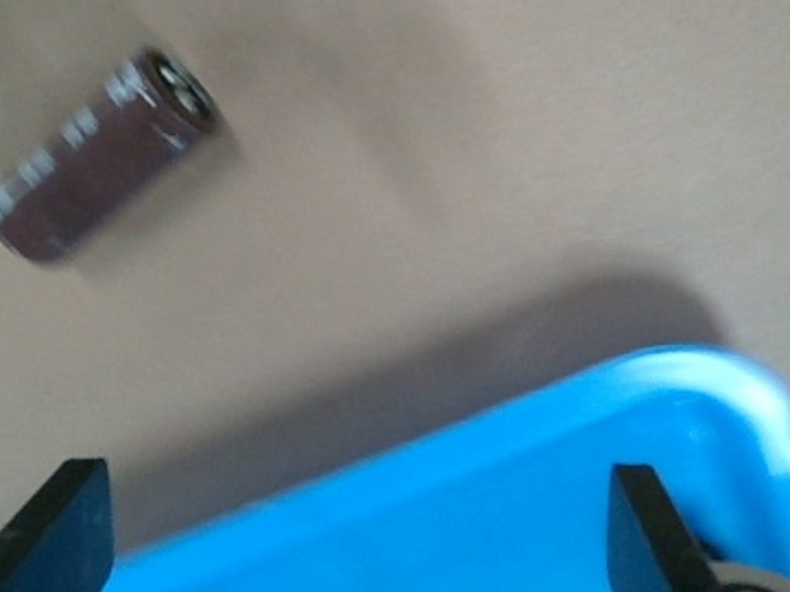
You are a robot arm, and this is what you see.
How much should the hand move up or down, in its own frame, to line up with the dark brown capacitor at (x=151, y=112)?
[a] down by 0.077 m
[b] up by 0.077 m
b
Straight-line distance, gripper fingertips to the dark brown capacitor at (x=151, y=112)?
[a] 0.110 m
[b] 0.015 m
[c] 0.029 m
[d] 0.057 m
a
